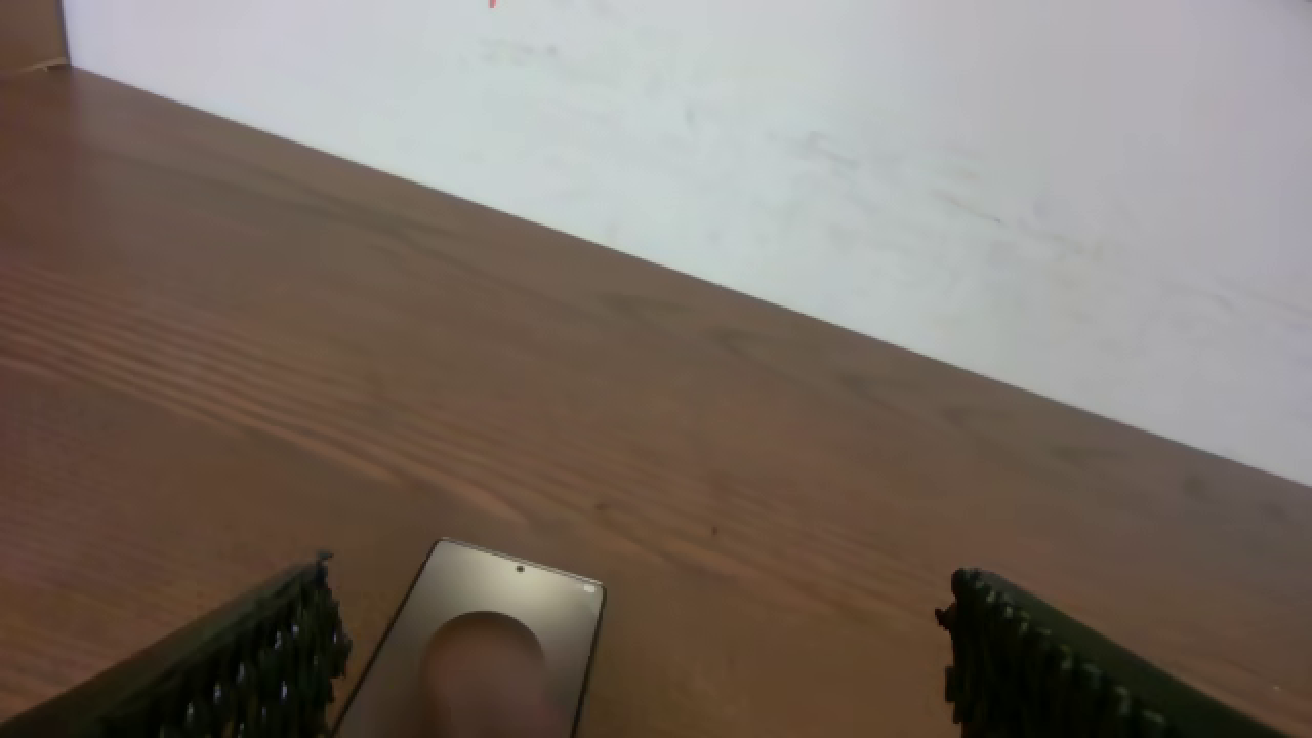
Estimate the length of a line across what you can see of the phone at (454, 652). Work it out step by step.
True size ≈ 7.6 cm
Edges: (383, 635), (584, 685)
Apparent size = √((584 - 383)² + (685 - 635)²) = 207 px
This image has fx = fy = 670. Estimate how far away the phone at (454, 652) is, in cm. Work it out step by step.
Depth = focal length · true size / apparent size = 670 · 7.6 / 207 = 24.6 cm
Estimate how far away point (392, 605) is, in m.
0.260
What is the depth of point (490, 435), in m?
0.358
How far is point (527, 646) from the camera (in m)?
0.255
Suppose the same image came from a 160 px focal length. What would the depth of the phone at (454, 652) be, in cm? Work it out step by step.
Depth = focal length · true size / apparent size = 160 · 7.6 / 207 = 5.9 cm
